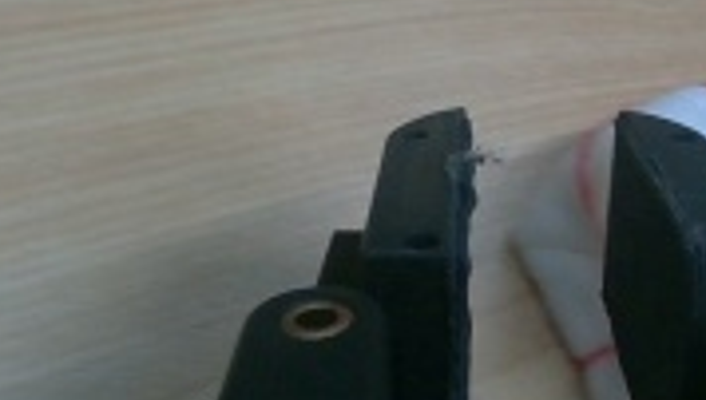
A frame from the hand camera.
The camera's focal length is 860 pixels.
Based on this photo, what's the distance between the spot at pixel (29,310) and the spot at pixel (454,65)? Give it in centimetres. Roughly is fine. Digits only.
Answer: 9
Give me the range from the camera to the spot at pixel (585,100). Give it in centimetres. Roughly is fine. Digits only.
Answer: 17
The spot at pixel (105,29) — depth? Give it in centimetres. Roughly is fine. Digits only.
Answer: 15
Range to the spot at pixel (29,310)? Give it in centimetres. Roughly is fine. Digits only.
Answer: 12
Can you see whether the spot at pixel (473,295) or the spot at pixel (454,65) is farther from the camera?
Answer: spot at pixel (454,65)
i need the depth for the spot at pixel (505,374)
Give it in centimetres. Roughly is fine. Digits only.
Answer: 13
